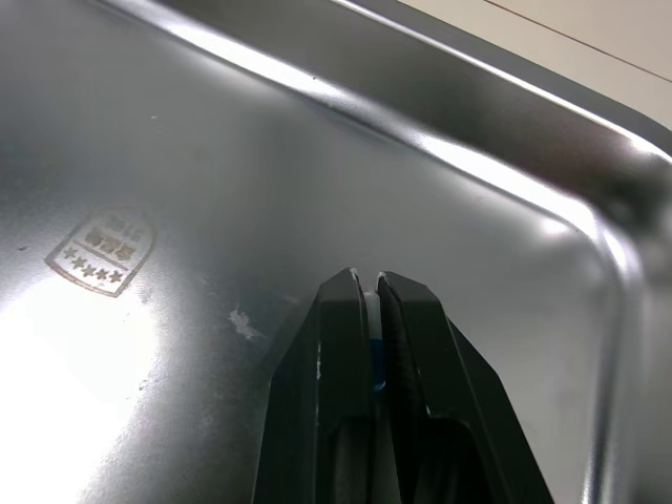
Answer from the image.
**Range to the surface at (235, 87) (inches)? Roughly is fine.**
It's 5 inches away.

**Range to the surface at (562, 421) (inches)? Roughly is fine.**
It's 4 inches away.

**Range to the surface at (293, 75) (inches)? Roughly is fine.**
It's 5 inches away.

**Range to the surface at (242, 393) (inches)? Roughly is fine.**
It's 4 inches away.

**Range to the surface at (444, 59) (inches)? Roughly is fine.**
It's 5 inches away.

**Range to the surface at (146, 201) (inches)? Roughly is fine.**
It's 4 inches away.

